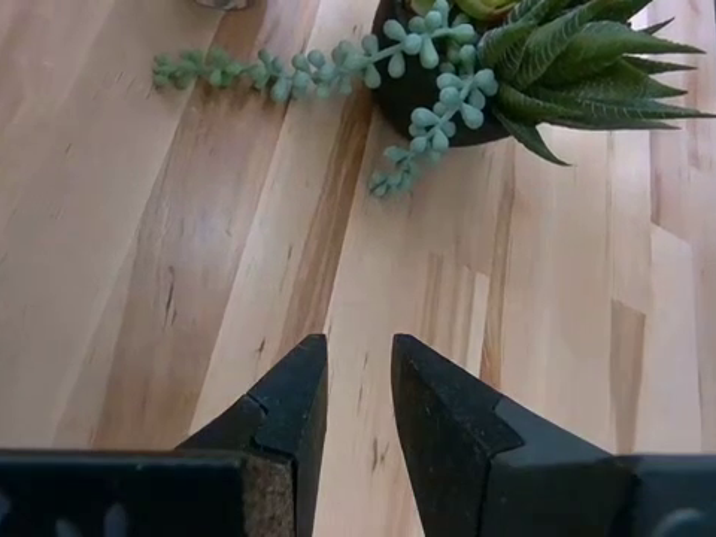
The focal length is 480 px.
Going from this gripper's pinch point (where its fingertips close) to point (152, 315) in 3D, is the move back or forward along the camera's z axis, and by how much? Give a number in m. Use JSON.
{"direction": "forward", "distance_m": 0.072}

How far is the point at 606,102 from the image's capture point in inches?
7.51

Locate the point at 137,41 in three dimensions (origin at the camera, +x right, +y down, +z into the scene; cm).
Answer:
(-9.7, -10.1, 20.6)

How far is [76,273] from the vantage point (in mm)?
172

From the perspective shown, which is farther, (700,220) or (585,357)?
(700,220)

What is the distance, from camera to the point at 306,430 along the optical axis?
0.211 ft

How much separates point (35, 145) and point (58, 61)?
0.039m

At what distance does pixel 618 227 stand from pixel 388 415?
216mm

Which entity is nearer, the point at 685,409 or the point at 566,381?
the point at 566,381

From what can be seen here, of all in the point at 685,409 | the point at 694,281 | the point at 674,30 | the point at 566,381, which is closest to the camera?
the point at 566,381

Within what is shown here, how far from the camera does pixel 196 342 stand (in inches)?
7.36

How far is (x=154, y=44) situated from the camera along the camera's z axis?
0.210 meters

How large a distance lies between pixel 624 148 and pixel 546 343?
0.574ft

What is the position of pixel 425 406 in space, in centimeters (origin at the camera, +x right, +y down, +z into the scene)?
(1.1, 2.3, 8.2)

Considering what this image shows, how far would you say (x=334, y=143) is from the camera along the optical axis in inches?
9.54

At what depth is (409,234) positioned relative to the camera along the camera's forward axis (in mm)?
249

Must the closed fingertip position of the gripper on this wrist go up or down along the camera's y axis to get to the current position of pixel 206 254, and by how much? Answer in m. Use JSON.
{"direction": "up", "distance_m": 0.026}

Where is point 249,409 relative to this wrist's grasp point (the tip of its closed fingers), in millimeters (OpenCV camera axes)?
(-17, 0, -41)

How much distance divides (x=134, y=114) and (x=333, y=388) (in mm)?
145

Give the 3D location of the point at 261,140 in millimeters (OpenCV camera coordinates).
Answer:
(-45, -59, 223)

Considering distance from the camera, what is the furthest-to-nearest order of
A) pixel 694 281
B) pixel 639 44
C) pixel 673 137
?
pixel 673 137, pixel 694 281, pixel 639 44

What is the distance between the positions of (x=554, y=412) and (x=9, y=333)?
0.256m

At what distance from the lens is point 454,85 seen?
202 millimetres

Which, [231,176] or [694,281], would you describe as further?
[694,281]

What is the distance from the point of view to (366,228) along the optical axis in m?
0.238

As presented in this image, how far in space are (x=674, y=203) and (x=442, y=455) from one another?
37.6 centimetres

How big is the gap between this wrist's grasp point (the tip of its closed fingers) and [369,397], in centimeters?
11.3
